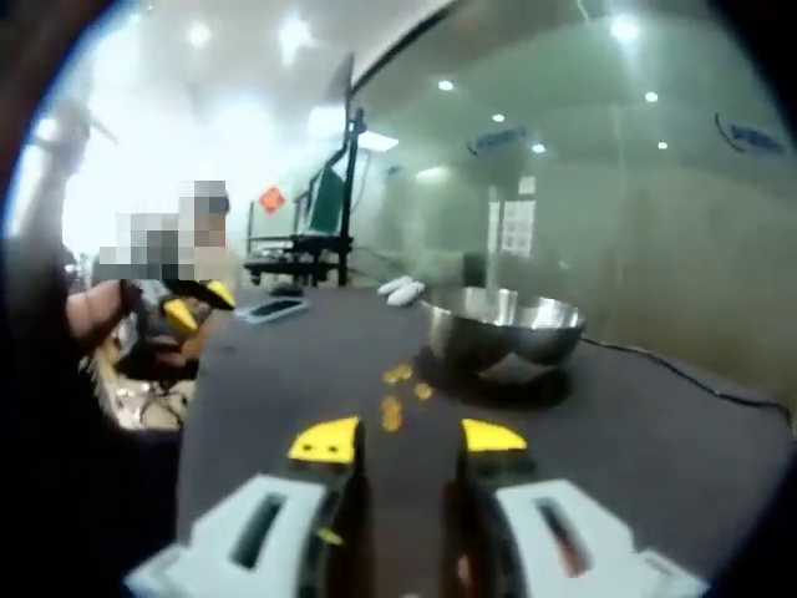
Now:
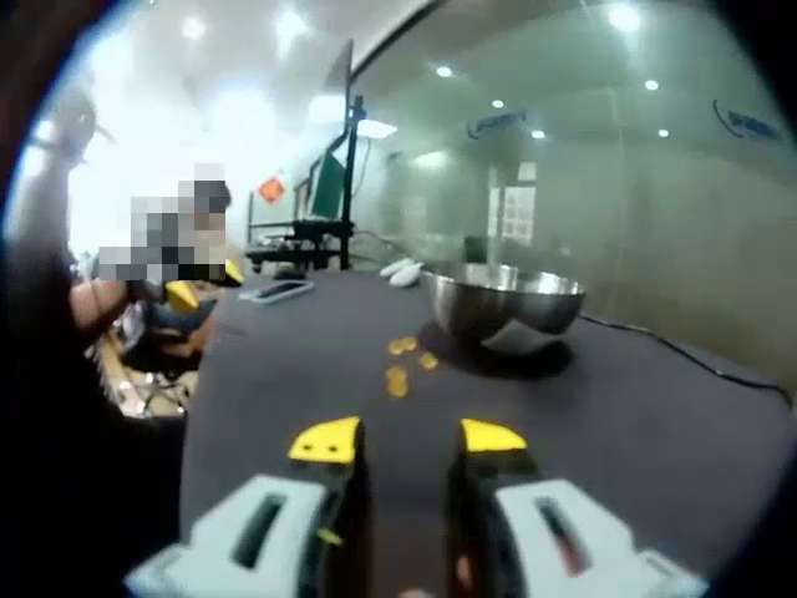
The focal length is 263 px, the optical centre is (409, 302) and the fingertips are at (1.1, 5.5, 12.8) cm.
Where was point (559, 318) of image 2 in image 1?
[558, 350]
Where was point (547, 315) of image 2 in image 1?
[545, 349]
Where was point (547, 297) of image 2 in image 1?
[545, 331]
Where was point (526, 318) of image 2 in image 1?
[524, 351]
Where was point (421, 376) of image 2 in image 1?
[416, 407]
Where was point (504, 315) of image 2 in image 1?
[502, 348]
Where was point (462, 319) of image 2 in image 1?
[458, 350]
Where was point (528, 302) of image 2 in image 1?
[526, 336]
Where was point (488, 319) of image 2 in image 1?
[485, 351]
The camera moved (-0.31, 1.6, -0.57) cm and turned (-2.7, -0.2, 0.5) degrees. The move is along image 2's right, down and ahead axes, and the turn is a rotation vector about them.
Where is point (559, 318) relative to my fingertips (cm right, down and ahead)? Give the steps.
In image 1: (558, 350)
Lens distortion: too large to triangulate
Depth by eye ~ 21.1 cm
Right of the camera ~ 13.7 cm
Down from the camera ~ 1.4 cm
Offset = (right, down, depth) - fingertips = (13.7, 1.4, 21.1) - (1.1, 5.5, 12.8) = (12.6, -4.1, 8.3) cm
If I closed now, would that point be between the fingertips? no
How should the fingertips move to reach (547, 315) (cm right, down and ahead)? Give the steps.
In image 1: (545, 349)
Lens distortion: too large to triangulate
Depth by eye ~ 20.6 cm
Right of the camera ~ 12.0 cm
Down from the camera ~ 1.2 cm
Offset = (right, down, depth) - fingertips = (12.0, 1.2, 20.6) - (1.1, 5.5, 12.8) = (10.9, -4.3, 7.8) cm
If I closed now, would that point be between the fingertips? no
